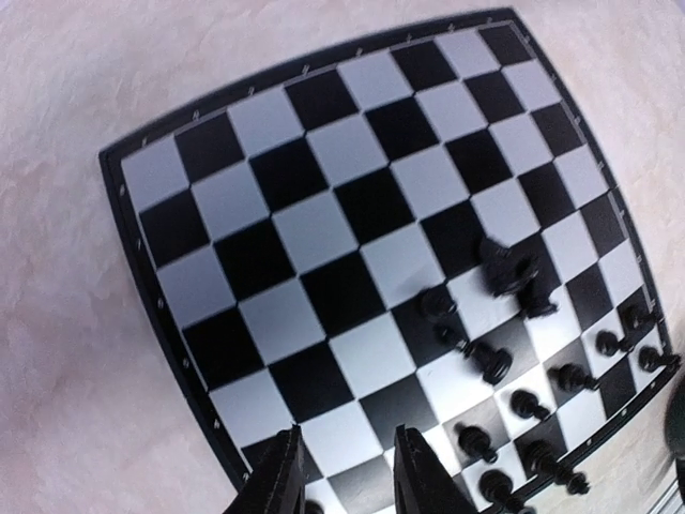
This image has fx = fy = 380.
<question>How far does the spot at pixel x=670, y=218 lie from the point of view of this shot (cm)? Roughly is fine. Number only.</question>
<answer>21</answer>
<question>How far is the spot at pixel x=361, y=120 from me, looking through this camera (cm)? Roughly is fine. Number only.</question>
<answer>19</answer>
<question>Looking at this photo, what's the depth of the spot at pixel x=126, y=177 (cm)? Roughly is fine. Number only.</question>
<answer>17</answer>
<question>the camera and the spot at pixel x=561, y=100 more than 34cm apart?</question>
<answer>No</answer>
